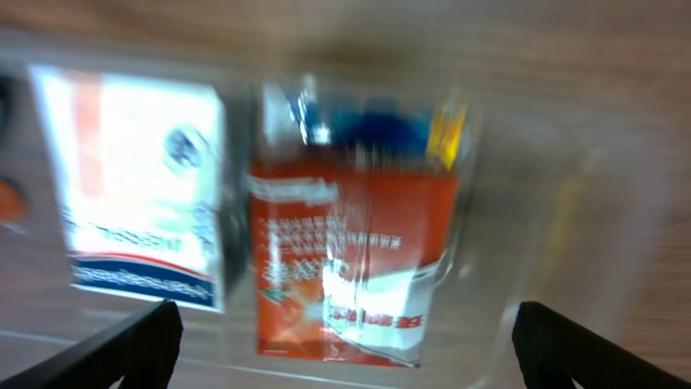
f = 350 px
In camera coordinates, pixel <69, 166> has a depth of 15.5 cm.
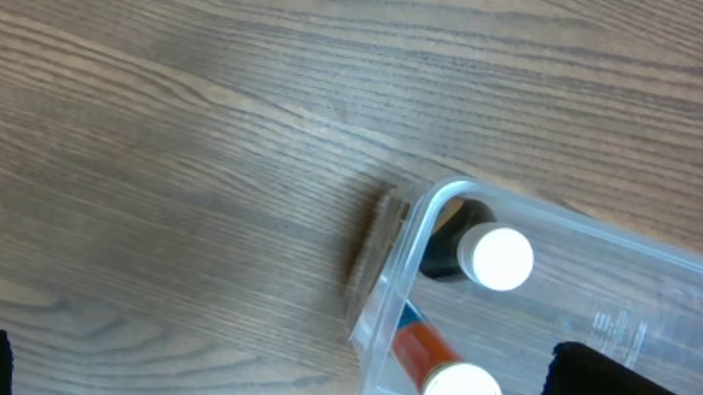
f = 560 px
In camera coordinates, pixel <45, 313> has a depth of 33.7 cm.
